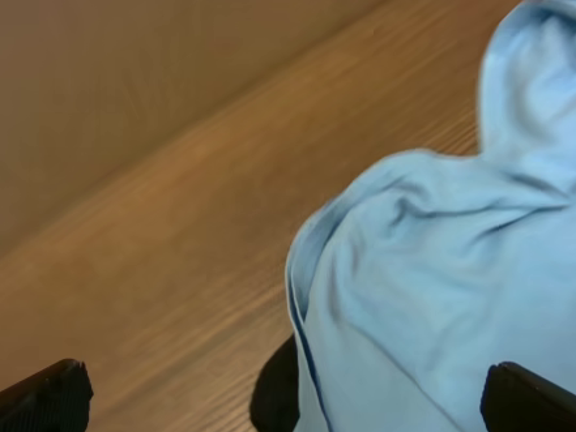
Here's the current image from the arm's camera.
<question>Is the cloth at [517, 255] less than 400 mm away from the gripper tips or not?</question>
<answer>yes</answer>
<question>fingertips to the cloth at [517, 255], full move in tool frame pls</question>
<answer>119 mm right; 32 mm down; 122 mm forward</answer>
